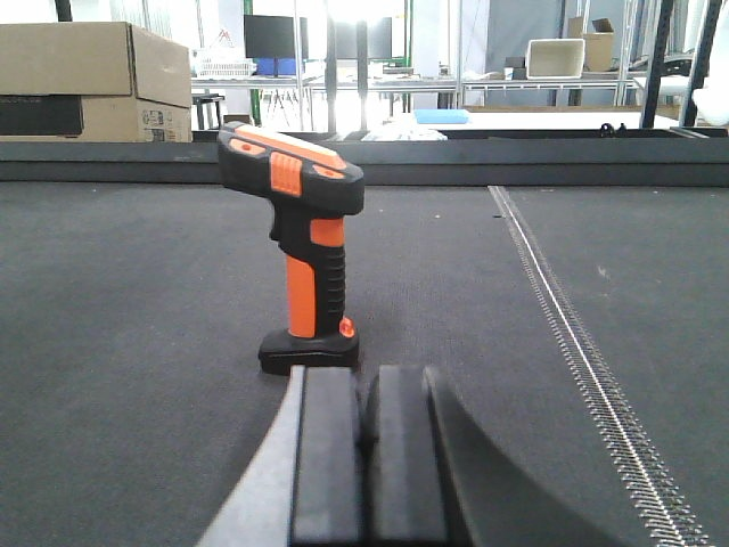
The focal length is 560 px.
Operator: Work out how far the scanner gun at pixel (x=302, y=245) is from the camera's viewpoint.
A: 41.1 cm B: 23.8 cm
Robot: A
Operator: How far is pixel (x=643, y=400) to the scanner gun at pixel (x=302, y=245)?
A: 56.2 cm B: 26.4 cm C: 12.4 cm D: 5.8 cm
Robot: B
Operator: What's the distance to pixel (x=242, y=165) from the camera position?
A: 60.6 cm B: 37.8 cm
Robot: B
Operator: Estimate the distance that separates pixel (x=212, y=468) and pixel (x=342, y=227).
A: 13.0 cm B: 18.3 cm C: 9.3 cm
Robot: B
